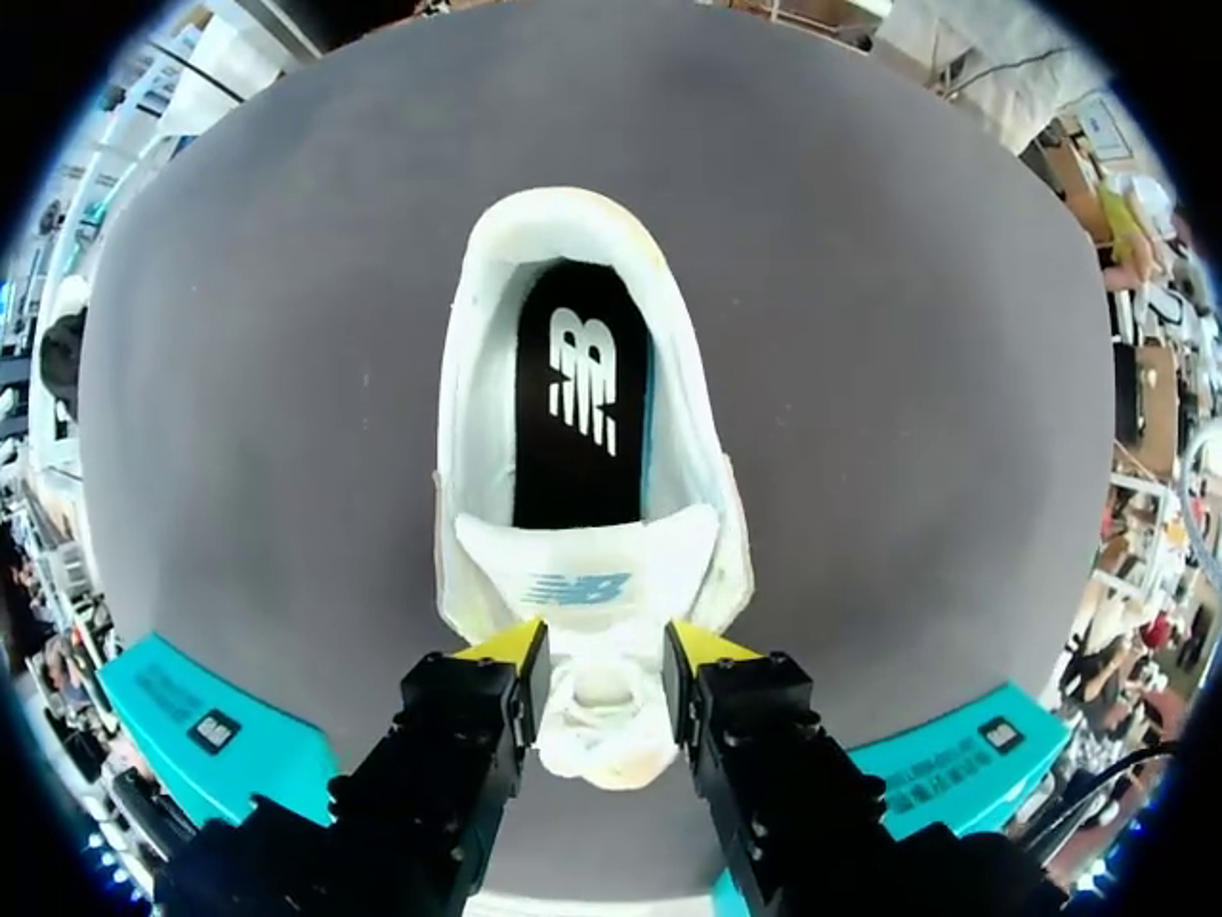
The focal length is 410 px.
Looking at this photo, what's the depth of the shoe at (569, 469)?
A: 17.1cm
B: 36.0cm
A: 17.1cm
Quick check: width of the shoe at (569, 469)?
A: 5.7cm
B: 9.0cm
B: 9.0cm
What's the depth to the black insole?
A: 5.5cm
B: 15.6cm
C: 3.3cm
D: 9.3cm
B: 15.6cm
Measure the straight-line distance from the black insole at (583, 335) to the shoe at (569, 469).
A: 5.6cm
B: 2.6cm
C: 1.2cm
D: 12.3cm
A: 5.6cm
